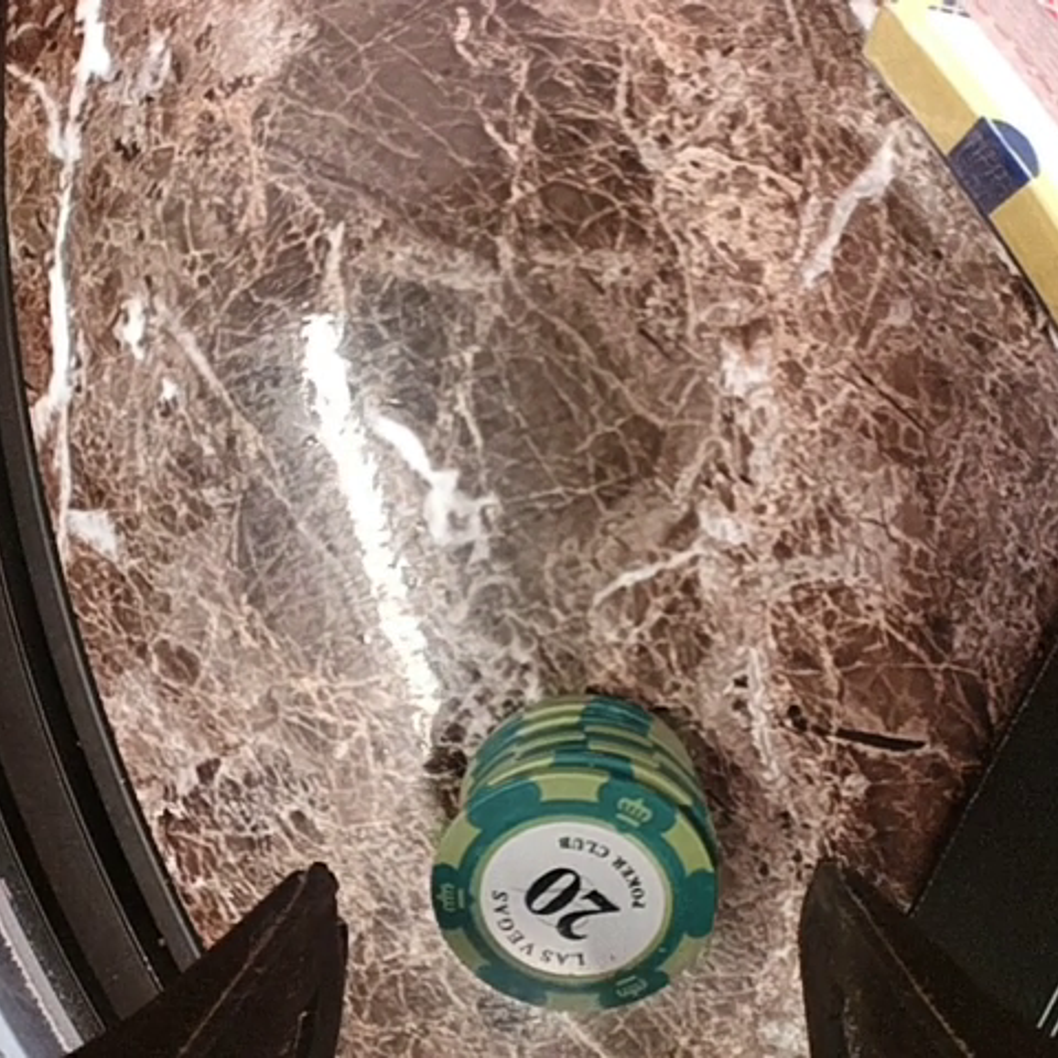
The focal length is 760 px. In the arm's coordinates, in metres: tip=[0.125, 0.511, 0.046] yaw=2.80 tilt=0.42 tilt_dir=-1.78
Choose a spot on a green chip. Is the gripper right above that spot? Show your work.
Green chip: pixel (574, 887)
Spot straight below the gripper: (574, 910)
Gap right in the picture ≈ 0.000 m
Gap up in the picture ≈ 0.003 m
Picture right, in the arm's axes = (cos(yaw), sin(yaw)) = (cos(2.80), sin(2.80)) = (-0.942, 0.335)
Picture up, in the arm's axes = (-sin(yaw), cos(yaw)) = (-0.335, -0.942)
Move = gap right · picture right + gap up · picture up = 0.000 · (-0.942, 0.335) + 0.003 · (-0.335, -0.942) = (-0.001, -0.003) m
Target = tip + move = (0.125, 0.511) + (-0.001, -0.003) = (0.124, 0.508) m
Length of the move = √((-0.001)² + (-0.003)²) = 0.003 m
Lined up (within 0.02 m)? 0.003 < 0.02, so yes
